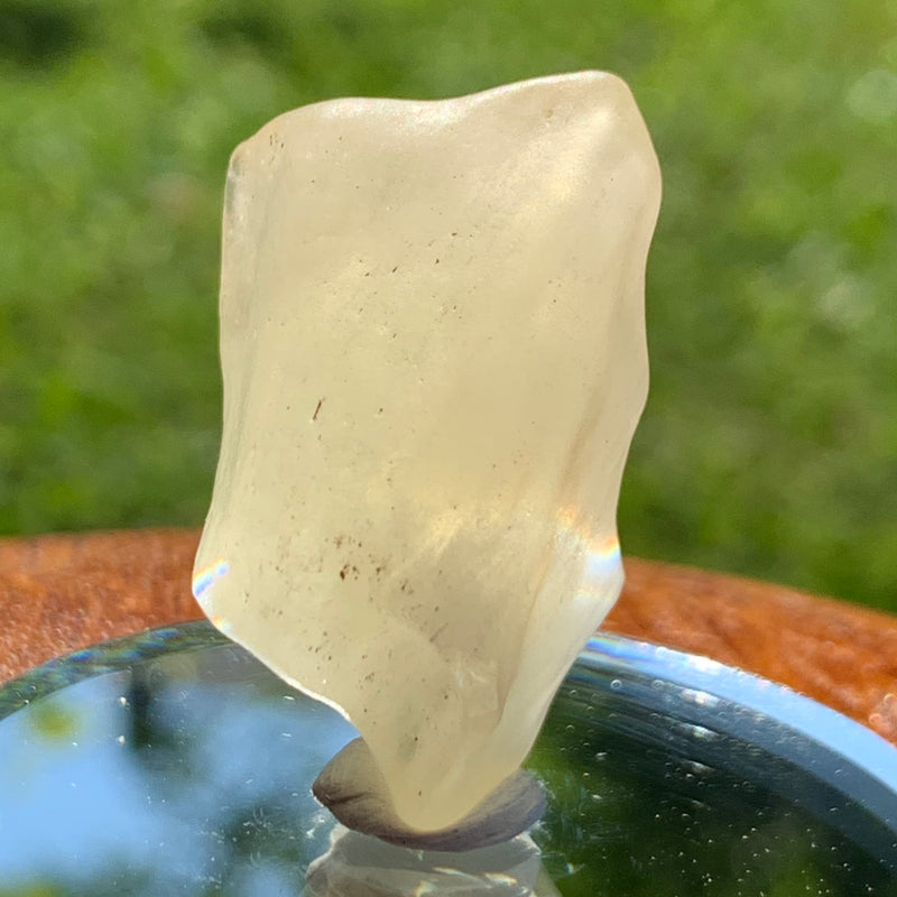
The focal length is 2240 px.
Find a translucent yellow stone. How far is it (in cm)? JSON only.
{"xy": [429, 414], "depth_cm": 8.7}
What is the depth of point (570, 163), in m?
0.087
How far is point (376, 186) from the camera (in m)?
0.089
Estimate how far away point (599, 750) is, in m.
0.101
